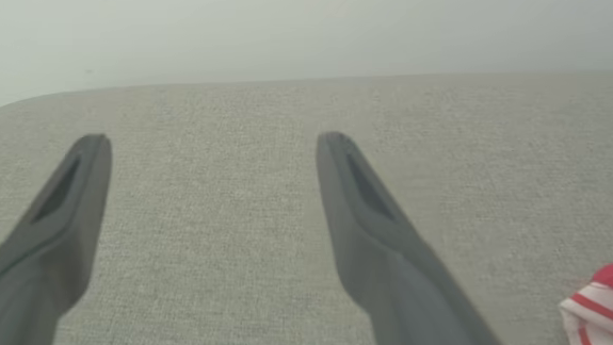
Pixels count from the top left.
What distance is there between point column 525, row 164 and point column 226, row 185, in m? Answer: 0.190m
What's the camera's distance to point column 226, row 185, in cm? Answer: 34.8cm
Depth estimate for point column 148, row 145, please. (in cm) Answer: 40.0cm
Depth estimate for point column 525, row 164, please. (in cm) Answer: 35.1cm
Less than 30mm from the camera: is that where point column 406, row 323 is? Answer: No
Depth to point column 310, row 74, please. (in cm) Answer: 71.0cm
